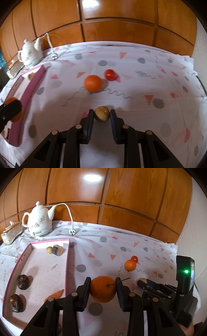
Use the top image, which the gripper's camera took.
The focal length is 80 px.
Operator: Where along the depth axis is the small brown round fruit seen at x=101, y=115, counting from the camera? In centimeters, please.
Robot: Its depth is about 10.9 centimeters.
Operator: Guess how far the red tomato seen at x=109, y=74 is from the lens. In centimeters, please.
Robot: About 18.5 centimeters from the camera.
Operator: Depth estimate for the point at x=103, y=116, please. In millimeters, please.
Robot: Around 108 millimeters.
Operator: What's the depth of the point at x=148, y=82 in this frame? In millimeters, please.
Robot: Roughly 185 millimeters.
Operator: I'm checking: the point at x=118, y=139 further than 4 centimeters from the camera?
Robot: yes
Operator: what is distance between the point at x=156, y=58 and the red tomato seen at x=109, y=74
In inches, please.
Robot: Straight line: 8.1 inches.
